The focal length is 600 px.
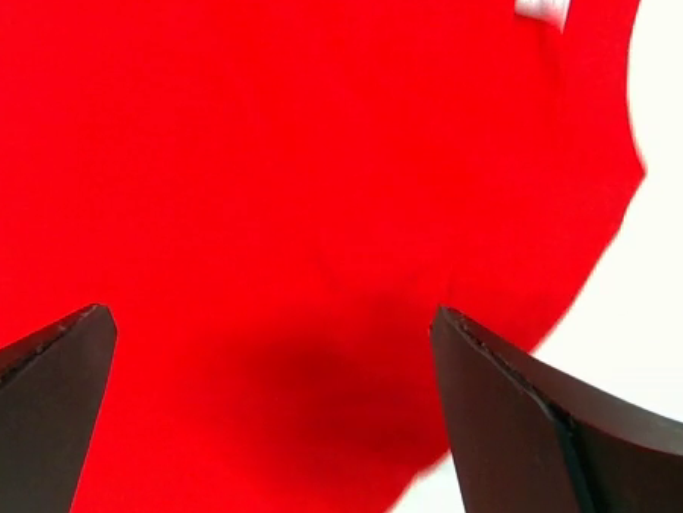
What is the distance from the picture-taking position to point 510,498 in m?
0.101

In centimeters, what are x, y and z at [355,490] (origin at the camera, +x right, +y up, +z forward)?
(0.7, -11.5, 29.3)

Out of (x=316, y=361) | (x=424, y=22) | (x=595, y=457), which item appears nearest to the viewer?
(x=595, y=457)

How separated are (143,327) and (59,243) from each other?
5.8cm

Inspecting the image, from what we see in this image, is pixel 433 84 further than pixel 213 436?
No

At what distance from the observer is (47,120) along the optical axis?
0.276 metres

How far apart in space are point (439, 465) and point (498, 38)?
19.8cm

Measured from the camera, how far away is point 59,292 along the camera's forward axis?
0.940ft

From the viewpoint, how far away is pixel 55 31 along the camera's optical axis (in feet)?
0.884

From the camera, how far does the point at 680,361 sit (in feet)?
0.913

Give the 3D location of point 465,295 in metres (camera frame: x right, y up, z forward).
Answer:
(0.056, -0.018, 0.278)

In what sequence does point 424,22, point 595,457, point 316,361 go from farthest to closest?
point 316,361
point 424,22
point 595,457

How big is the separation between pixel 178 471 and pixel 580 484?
259 millimetres

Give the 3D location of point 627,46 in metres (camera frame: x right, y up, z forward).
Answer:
(0.121, 0.089, 0.260)

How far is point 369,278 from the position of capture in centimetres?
27.8

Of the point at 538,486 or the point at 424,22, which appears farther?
the point at 424,22

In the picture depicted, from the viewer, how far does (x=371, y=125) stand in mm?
268

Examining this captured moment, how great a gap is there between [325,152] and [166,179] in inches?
3.02

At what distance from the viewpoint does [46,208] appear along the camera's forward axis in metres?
0.281

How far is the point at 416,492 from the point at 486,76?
0.197m

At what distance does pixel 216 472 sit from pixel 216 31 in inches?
8.40

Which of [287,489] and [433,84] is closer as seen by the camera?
[433,84]

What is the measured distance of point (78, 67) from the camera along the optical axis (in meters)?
0.271
